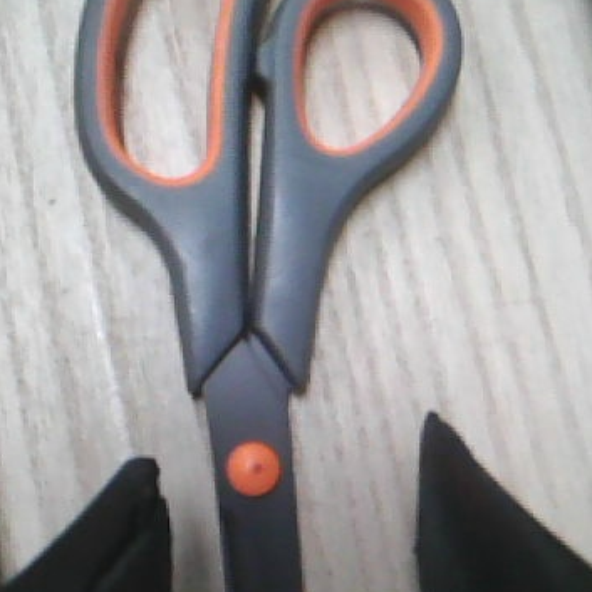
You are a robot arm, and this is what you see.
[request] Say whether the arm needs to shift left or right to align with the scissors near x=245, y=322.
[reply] left
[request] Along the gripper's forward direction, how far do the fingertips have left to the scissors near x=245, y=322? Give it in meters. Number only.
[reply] 0.050
